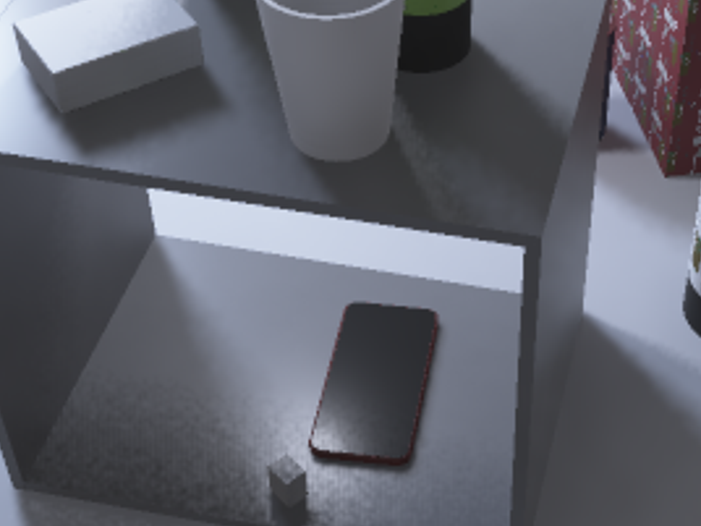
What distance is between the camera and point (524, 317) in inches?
32.30

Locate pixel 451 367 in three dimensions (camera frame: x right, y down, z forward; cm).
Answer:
(7.5, 7.9, 112.4)

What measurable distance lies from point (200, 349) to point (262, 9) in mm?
431

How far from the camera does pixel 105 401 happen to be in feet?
3.66

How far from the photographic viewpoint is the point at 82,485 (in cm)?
106.0

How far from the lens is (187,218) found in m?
1.27

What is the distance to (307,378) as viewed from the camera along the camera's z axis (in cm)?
112.3

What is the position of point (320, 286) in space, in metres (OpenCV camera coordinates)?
(-0.023, 0.019, 1.193)

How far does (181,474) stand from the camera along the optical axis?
1.06m

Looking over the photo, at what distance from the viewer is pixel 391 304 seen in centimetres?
117.5

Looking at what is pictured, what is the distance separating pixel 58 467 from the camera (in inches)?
42.26

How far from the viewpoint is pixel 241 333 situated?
1.16 metres

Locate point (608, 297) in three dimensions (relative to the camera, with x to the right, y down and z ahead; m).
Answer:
(0.206, 0.027, 1.183)
